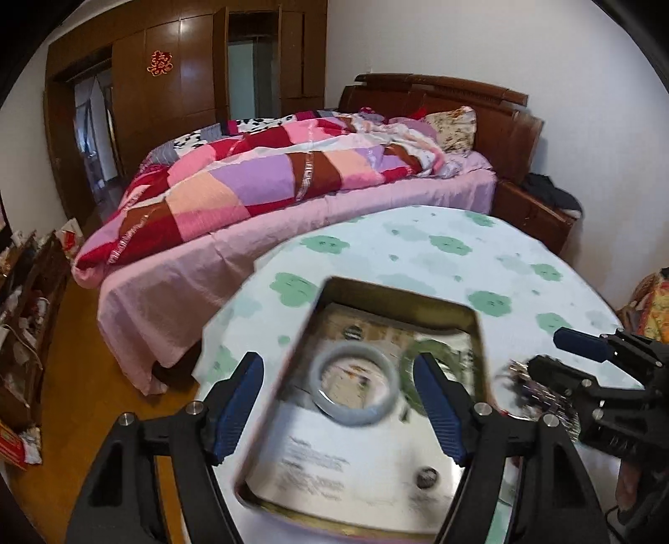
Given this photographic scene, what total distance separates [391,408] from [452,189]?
115.6cm

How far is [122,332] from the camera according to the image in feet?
1.823

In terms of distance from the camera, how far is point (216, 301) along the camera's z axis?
70.2cm

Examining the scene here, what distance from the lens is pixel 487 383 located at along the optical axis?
159 millimetres

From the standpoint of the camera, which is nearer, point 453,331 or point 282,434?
point 282,434

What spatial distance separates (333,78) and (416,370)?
361.9 centimetres

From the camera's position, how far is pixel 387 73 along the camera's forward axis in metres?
1.811

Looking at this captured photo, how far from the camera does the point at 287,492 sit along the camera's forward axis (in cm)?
12.7

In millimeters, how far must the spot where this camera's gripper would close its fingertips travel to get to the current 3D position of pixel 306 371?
89

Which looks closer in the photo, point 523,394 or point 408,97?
point 523,394

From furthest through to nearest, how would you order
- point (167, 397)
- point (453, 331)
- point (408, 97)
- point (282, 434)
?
point (408, 97), point (167, 397), point (453, 331), point (282, 434)

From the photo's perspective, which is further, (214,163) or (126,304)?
(214,163)

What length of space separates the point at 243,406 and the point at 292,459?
0.316ft

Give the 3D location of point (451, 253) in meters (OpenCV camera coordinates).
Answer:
(0.169, -0.051, 0.351)

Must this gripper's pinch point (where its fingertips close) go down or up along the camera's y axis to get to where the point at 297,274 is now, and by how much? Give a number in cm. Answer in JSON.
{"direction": "up", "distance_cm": 5.1}

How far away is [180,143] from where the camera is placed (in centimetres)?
127.2

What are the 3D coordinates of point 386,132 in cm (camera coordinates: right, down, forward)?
(28.1, -88.0, 124.5)

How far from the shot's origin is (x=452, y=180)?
110.4cm

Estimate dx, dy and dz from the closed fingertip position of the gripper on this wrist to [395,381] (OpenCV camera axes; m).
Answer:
(0.047, 0.040, 0.064)

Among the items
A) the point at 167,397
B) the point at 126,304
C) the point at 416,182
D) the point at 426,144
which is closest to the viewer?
the point at 126,304

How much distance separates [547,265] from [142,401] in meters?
1.272

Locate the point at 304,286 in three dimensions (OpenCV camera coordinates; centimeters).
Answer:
(-3.7, -0.3, 28.8)

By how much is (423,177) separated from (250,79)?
133.16 inches

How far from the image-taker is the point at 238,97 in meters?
2.723

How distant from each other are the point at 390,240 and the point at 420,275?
7.9 centimetres

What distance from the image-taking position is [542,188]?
1073 millimetres

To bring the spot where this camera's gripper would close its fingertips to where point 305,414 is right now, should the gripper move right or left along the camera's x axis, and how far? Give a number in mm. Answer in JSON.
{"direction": "left", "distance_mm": 24}
